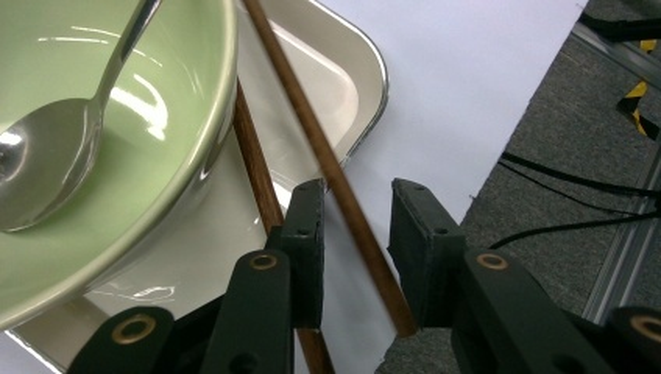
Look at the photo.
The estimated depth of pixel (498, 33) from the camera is 164mm.
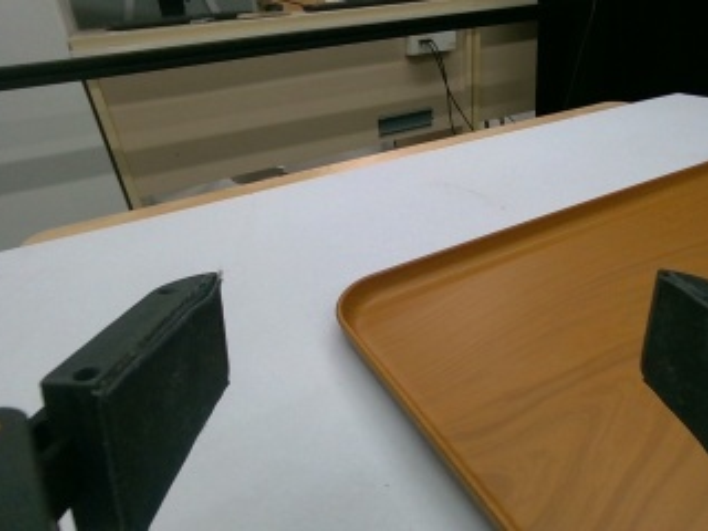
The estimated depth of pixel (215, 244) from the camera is 362mm.
